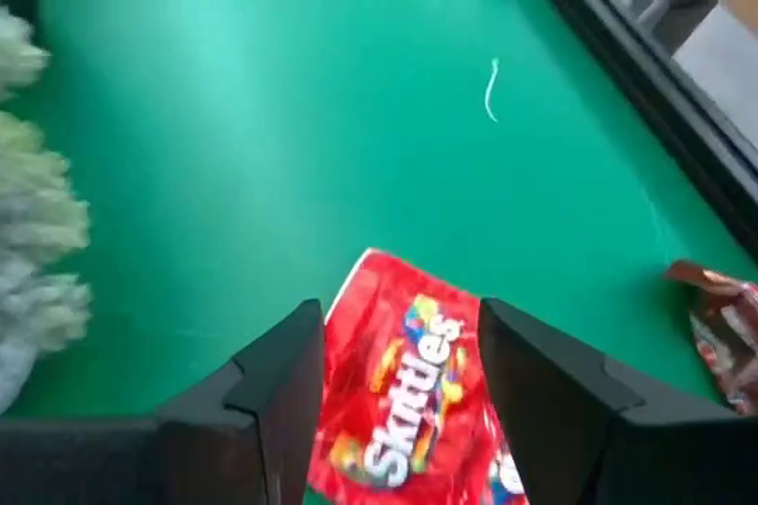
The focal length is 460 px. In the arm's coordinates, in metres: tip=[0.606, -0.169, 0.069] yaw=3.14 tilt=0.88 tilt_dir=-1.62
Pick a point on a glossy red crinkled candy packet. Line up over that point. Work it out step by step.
Glossy red crinkled candy packet: at (420, 386)
Spot straight below the gripper: (378, 377)
Gap right in the image ≈ 0.014 m
Gap up in the image ≈ -0.003 m
Image right, in the arm's axes = (cos(yaw), sin(yaw)) = (cos(3.14), sin(3.14)) = (-1.000, 0.002)
Image up, in the arm's axes = (-sin(yaw), cos(yaw)) = (-0.002, -1.000)
Move = gap right × image right + gap up × image up = 0.014 × (-1.000, 0.002) + (-0.003) × (-0.002, -1.000) = (-0.014, 0.003) m
New position = tip + move = (0.606, -0.169) + (-0.014, 0.003) = (0.592, -0.166) m
Length of the move = √((-0.014)² + 0.003²) = 0.014 m
Lined up before the move (within 0.02 m)? 0.014 < 0.02, so yes
